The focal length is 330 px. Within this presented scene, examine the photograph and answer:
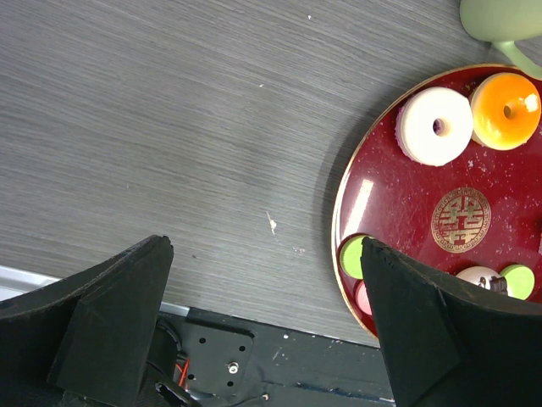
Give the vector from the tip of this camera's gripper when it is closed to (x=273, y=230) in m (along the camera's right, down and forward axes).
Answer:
(0.005, 0.005, 0.169)

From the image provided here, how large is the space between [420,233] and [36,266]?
36.4 cm

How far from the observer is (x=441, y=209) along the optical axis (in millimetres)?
339

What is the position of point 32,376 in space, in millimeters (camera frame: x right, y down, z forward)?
(-46, 33, 64)

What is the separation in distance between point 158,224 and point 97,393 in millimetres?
223

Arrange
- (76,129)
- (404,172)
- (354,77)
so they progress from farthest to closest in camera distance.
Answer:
(404,172)
(354,77)
(76,129)

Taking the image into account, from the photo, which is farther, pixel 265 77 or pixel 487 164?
pixel 487 164

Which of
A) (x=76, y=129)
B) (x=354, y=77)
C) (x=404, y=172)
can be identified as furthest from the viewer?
(x=404, y=172)

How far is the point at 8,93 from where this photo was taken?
0.262 metres

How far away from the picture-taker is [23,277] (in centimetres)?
28.9

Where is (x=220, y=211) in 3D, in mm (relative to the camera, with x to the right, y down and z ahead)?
(-47, 6, 307)

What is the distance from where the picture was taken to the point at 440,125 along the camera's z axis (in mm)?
301

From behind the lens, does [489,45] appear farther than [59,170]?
Yes

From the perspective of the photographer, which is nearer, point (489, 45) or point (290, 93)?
point (290, 93)

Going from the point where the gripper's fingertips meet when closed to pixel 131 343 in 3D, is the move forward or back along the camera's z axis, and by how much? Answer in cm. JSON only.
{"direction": "back", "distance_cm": 4.2}

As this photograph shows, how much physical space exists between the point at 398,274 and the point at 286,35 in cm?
25.0

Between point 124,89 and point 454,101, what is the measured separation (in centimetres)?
28.4

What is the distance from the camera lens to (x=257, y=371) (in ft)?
1.118

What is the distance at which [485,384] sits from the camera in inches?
2.69

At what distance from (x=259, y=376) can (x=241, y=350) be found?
37mm

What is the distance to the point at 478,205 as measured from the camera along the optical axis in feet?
1.132

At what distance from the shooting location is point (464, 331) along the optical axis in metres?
0.073

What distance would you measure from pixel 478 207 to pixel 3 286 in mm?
460

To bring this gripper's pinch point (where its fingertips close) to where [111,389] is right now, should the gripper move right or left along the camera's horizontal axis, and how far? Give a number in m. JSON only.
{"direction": "left", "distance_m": 0.042}

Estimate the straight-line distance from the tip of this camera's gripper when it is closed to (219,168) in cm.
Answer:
16.5

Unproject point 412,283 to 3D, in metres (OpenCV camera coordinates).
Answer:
(0.042, 0.023, 0.098)

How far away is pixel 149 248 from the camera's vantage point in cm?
12.5
